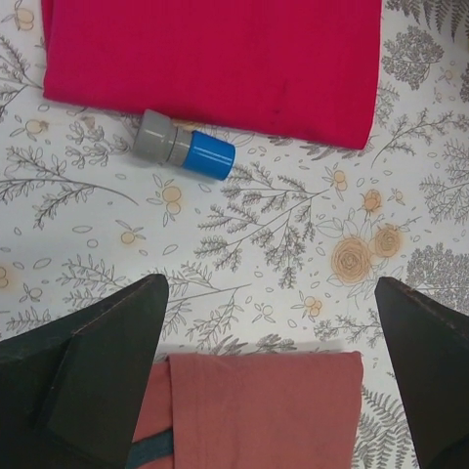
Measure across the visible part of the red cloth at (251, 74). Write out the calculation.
Physical size: about 24.2 cm
Edges: (46, 74), (377, 74)
Size in the image = 377 - 46 = 331 px
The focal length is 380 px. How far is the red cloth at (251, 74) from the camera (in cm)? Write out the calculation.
Depth = focal length * physical size / size in the image = 380 * 24.2 / 331 = 27.8 cm
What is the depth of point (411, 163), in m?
0.35
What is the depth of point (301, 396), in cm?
28.3
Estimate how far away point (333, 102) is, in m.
0.30
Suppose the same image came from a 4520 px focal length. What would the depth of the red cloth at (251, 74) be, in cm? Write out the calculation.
Depth = focal length * physical size / size in the image = 4520 * 24.2 / 331 = 330.5 cm
